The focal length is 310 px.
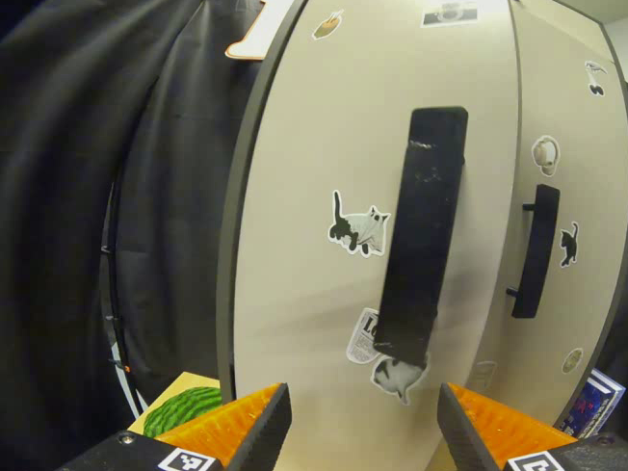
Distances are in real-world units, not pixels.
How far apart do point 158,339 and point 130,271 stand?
8.41 inches

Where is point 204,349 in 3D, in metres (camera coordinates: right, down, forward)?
(-0.301, 0.329, 0.729)

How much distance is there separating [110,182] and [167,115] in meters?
0.235

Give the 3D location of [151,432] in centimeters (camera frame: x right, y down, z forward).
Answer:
(-30.7, 37.0, 37.2)

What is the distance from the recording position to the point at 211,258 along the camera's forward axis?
27.77 inches

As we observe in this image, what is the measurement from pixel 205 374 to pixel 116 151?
68.5 cm

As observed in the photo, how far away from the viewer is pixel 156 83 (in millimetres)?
651

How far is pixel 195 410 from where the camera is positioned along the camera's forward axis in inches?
16.85

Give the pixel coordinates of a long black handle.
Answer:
(425,233)

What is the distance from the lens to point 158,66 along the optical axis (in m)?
0.634

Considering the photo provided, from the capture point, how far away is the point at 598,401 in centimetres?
19.2

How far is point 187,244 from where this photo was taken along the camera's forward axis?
703 millimetres

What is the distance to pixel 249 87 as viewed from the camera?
67.0 cm

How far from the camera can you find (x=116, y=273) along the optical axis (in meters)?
0.652

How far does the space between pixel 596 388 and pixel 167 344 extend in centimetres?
90.5
